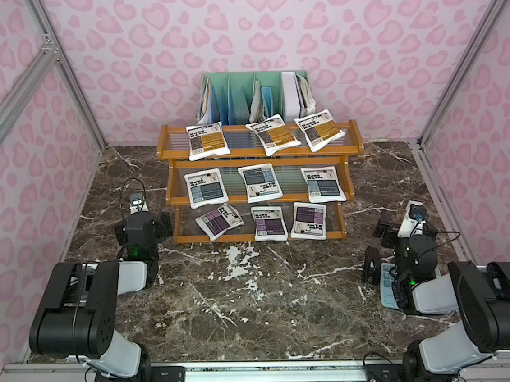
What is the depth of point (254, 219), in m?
0.98
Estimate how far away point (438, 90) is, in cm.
111.1
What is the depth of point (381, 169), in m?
1.16
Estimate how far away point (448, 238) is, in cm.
98.7
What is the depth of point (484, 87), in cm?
97.1
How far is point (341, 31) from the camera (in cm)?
96.8
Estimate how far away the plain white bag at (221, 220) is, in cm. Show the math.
Edge pixels: (204, 230), (238, 211)
Physical span ≈ 11.4 cm
Span in the image = √((238 - 204)² + (230 - 211)²) = 39 px
Focal length ≈ 340 px
Distance = focal length × physical span / span in the image = 340 × 11.4 / 39 = 99.4 cm
